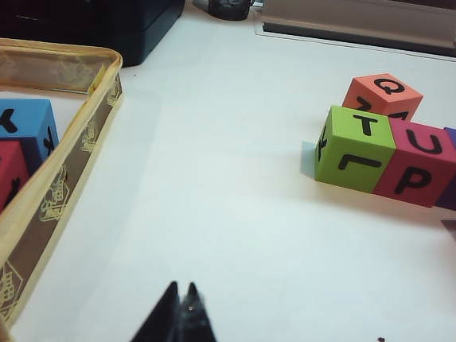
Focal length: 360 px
the purple block near (x=451, y=199) to the dark case near (x=122, y=7) dist (cm) ... 37.3
d(the lime green block near (x=356, y=146), the magenta block near (x=422, y=166)) (cm) ... 5.4
depth at the dark case near (x=122, y=7) (cm) ... 40.0
the lime green block near (x=356, y=146) width across (cm) ... 6.3
